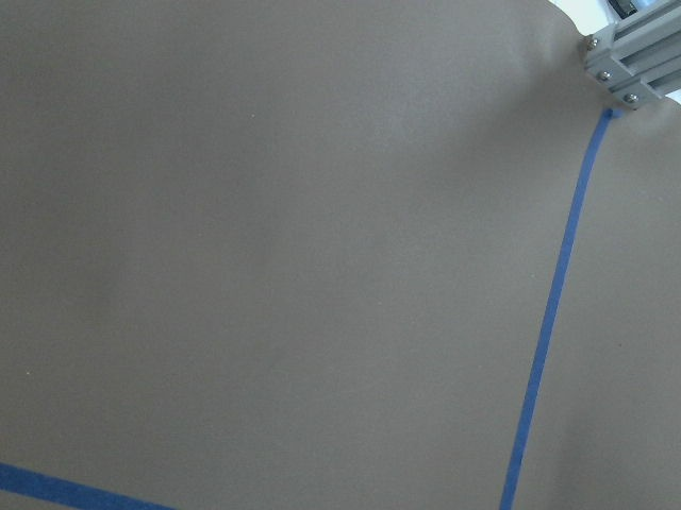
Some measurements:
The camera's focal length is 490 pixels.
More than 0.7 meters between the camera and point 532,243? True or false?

False

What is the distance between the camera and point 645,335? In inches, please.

15.0 inches

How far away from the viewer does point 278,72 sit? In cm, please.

28.0 centimeters

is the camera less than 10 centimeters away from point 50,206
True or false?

False

